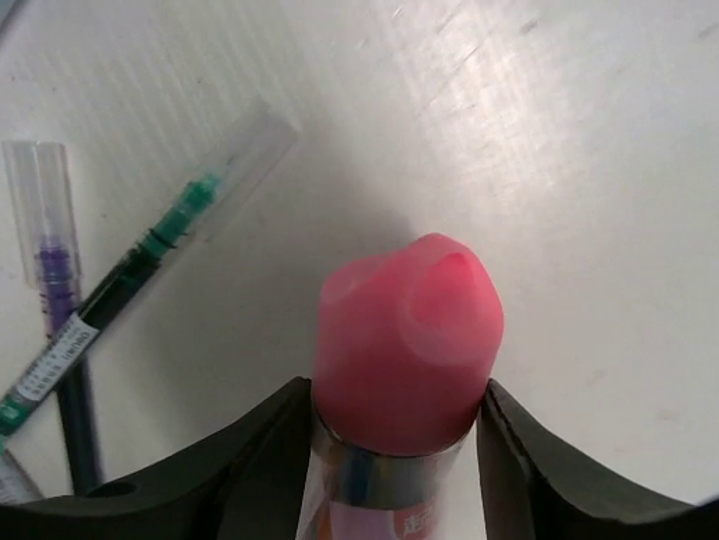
For the pink cap, the width is 1.6 in.
